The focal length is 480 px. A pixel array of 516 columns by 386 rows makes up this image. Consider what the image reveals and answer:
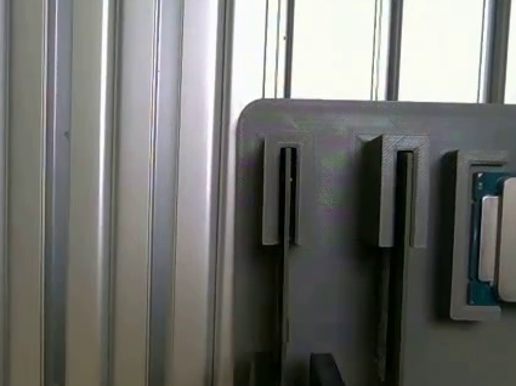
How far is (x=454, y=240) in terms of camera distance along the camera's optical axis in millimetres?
160

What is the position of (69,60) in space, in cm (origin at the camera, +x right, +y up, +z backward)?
(-7.1, 5.0, -18.2)

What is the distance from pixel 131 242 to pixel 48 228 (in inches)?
1.28

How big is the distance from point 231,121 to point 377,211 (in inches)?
2.53

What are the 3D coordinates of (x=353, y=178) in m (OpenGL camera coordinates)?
(0.034, 0.005, -0.171)

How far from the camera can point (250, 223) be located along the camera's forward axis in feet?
0.572

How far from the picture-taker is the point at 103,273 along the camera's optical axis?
0.585 feet

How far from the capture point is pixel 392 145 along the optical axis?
0.151m

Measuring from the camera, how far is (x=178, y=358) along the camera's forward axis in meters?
0.176

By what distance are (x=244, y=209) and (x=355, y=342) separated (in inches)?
2.47

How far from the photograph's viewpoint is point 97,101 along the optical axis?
0.592 ft

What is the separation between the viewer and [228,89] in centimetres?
18.0

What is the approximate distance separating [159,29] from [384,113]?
0.088 meters

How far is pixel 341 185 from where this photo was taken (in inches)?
6.75

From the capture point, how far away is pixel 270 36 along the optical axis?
182 millimetres

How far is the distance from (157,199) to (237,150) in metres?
0.036

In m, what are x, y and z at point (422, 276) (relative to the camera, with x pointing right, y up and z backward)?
(0.059, -0.030, -0.170)

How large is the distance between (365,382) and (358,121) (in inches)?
3.70
